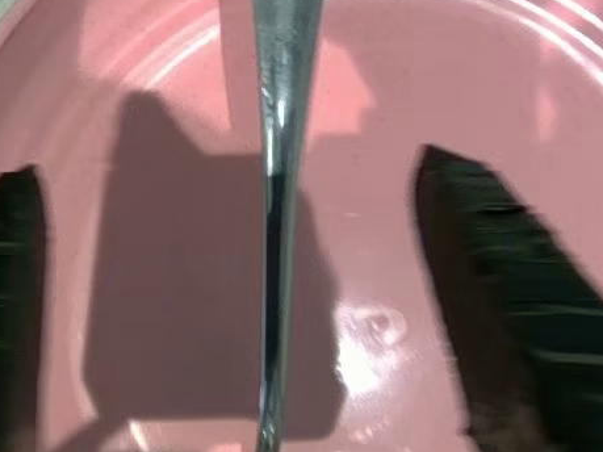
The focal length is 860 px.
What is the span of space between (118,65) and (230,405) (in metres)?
0.078

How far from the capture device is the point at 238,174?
0.187 meters

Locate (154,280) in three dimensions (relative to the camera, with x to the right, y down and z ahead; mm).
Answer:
(-33, 12, 184)

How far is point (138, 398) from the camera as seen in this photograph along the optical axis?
18.4cm

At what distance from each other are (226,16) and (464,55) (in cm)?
5.2

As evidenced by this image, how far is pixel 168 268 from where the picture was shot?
0.185 meters

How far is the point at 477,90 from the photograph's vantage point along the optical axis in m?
0.195

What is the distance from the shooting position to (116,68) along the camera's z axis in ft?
0.585

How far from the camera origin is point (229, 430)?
0.617 ft

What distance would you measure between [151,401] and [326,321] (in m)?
0.042

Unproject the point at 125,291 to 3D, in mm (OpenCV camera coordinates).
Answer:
(-39, 14, 183)

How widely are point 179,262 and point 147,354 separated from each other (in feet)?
0.070

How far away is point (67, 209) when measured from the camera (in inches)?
7.06

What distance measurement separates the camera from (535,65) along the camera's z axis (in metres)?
0.196

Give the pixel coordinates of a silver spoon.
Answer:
(280,146)
